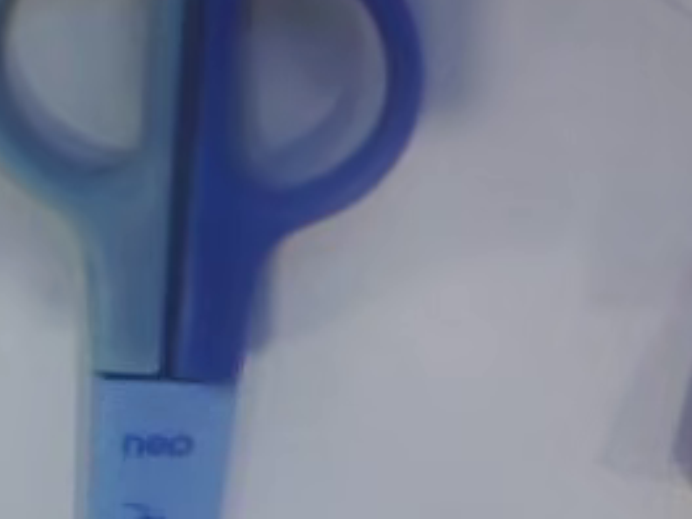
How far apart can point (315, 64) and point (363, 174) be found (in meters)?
0.014

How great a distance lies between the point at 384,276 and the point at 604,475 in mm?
43

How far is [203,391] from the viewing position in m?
0.156

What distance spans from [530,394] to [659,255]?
2.4 cm

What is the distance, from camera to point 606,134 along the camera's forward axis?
0.534ft

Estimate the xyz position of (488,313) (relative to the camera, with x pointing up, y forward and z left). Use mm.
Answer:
(-7, 168, -18)

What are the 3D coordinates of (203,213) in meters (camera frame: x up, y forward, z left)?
(0.005, 0.149, 0.017)

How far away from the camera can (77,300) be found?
0.515 ft

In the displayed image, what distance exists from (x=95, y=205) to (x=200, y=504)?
0.134 ft

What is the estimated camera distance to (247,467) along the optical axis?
6.66 inches

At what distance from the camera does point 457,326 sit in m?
0.168

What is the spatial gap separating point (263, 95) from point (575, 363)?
55 mm

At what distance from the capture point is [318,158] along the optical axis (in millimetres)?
154

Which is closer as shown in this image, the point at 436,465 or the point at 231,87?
the point at 231,87

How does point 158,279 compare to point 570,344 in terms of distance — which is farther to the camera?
point 570,344

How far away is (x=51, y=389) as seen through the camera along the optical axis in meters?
0.160

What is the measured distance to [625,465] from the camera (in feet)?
0.588

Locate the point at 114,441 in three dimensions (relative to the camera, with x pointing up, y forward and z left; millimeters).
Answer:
(-22, 156, 28)

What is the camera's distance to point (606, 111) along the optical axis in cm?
16.2

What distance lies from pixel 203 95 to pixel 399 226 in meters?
0.031
